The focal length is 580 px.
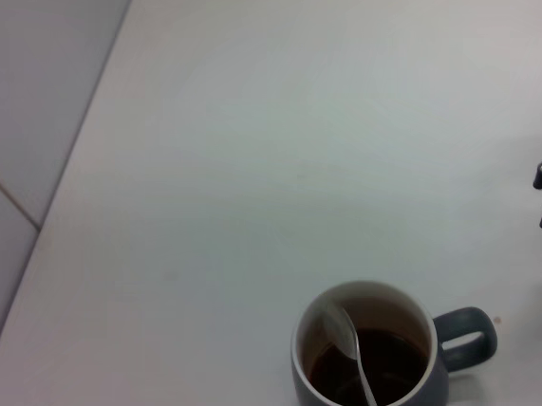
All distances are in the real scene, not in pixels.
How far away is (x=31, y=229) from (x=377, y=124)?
13.20 inches

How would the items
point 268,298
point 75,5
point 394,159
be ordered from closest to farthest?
point 268,298 < point 394,159 < point 75,5

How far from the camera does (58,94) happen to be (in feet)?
1.948

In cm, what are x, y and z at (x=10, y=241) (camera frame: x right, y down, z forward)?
(-23.1, 3.4, 51.3)

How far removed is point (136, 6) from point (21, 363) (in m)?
0.486

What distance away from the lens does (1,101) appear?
504 millimetres

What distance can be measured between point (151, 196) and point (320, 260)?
7.04 inches

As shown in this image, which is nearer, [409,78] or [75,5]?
[409,78]

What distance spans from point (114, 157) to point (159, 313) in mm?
196

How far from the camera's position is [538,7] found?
587 millimetres

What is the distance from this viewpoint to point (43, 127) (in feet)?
1.857

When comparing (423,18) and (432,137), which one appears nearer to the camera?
(432,137)

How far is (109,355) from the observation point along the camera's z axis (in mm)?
445

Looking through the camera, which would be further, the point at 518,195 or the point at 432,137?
the point at 432,137

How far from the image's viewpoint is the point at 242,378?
0.411 metres

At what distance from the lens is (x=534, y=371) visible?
37.3cm

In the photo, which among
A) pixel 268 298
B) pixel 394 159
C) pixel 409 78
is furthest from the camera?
pixel 409 78

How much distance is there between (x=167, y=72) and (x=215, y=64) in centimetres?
5.7

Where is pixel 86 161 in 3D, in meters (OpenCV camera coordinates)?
(-0.187, -0.042, 0.587)

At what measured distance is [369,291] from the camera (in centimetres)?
34.5

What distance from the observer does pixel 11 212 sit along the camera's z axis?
0.514 metres

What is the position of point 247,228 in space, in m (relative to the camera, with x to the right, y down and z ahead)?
(-0.020, 0.022, 0.492)

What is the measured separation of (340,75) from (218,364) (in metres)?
0.316
